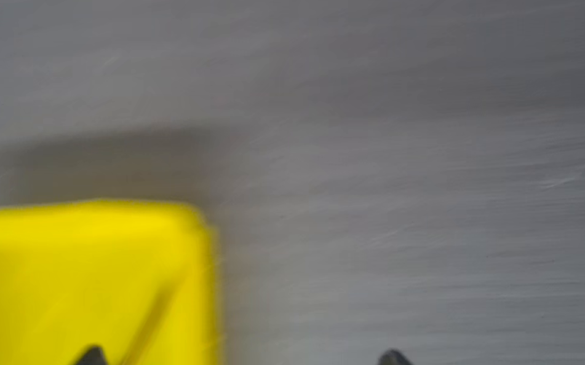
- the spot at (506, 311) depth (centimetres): 25.9
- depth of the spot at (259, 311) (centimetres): 27.0
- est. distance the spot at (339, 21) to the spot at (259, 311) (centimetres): 18.8
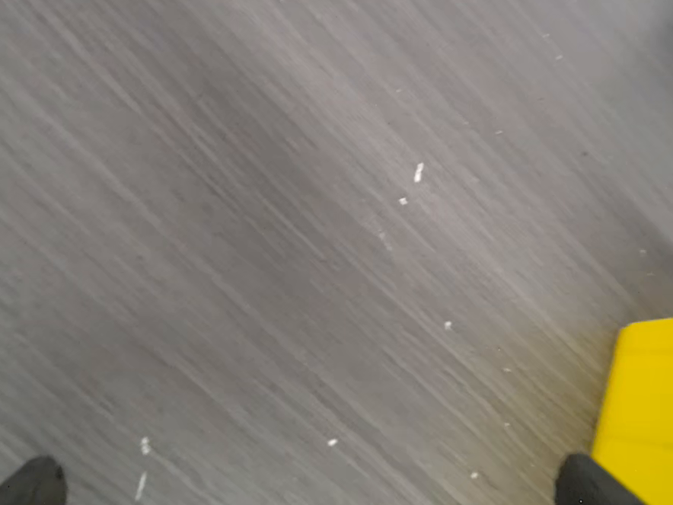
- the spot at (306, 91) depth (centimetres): 22.3
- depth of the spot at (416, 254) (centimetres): 23.4
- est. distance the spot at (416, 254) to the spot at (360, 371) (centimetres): 5.7
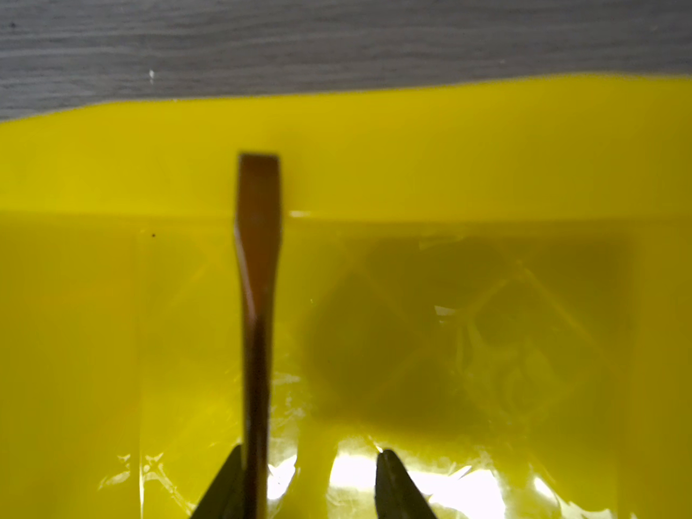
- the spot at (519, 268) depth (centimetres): 11.1
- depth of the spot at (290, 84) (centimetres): 11.4
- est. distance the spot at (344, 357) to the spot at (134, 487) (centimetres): 9.0
